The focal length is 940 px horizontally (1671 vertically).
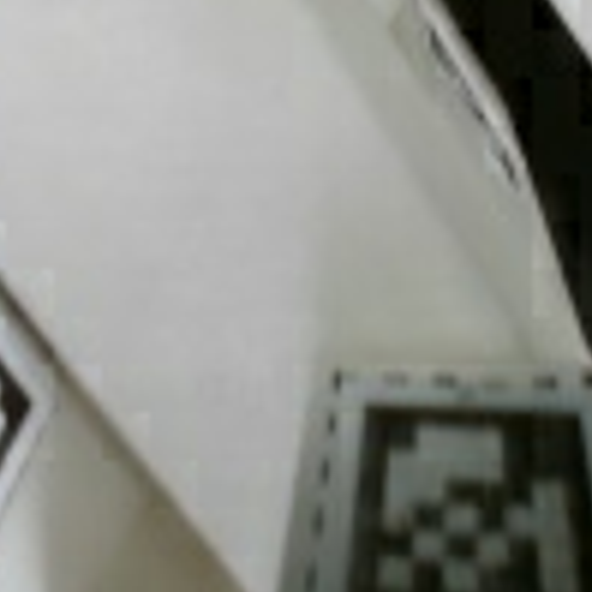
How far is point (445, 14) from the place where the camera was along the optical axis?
175 mm

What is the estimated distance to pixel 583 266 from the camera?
18.6 centimetres

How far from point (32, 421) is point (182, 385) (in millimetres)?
91

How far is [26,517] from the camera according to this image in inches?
7.17

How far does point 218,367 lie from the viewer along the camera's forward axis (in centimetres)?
9.5

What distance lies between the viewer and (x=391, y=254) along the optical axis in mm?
92

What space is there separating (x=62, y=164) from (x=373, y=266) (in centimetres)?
3.0

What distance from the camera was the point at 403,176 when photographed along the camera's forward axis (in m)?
0.09

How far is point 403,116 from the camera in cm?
9.1

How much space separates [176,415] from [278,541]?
13mm

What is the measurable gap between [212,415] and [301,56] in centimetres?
2.3

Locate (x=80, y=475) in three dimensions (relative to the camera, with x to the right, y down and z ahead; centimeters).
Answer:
(-4.0, 1.9, 18.0)

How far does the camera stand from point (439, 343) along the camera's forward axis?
93 mm

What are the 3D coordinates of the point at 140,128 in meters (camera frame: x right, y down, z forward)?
(-0.014, -0.009, 0.091)

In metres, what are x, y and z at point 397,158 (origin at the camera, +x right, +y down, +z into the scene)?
(0.010, -0.007, 0.090)

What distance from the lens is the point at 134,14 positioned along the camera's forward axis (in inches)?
3.52

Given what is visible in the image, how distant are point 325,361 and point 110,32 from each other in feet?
0.09

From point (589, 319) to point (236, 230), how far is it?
0.381ft
